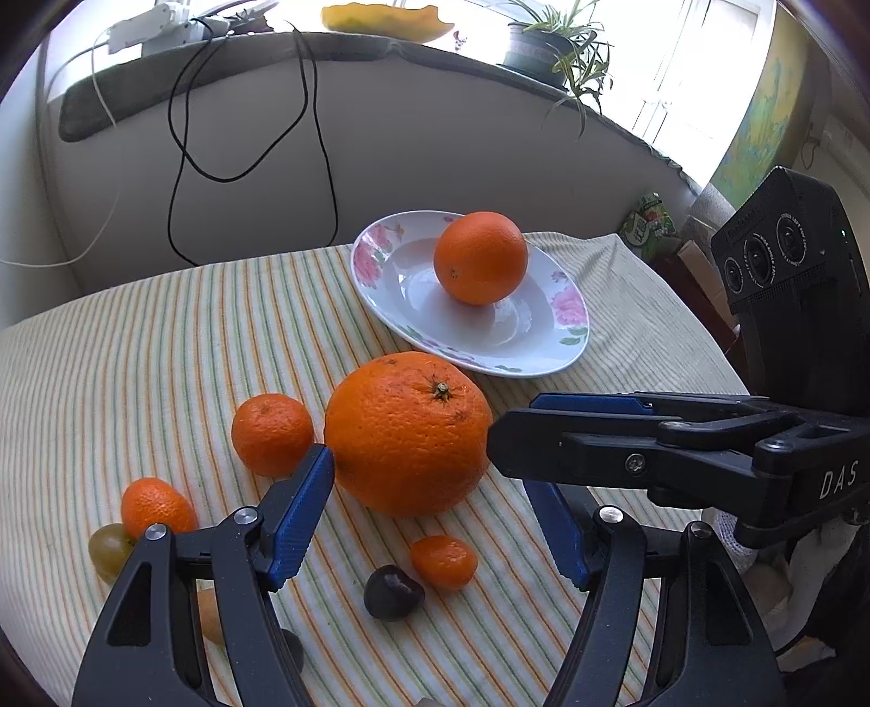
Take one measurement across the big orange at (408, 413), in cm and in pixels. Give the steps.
Physical size: about 6.8 cm
Endpoints: (408, 352), (408, 516)
Apparent size = 516 - 352 = 164 px
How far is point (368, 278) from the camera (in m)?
0.206
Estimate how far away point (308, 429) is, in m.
0.139
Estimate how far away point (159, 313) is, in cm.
17.7
